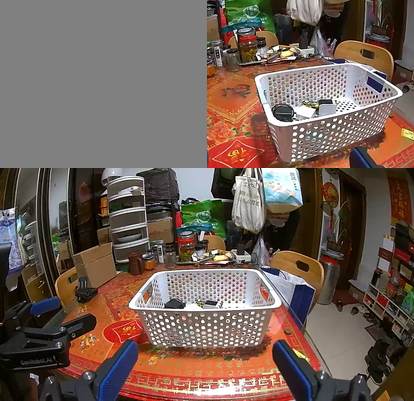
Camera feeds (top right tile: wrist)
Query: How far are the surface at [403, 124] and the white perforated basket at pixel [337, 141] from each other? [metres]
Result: about 0.268 m
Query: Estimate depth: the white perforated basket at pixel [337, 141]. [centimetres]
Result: about 32.0 cm
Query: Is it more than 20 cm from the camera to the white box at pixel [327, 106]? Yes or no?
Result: yes
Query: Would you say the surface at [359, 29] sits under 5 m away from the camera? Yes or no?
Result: yes
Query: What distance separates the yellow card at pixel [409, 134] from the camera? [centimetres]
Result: about 40.6 cm
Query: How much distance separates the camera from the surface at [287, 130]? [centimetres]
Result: about 25.2 cm
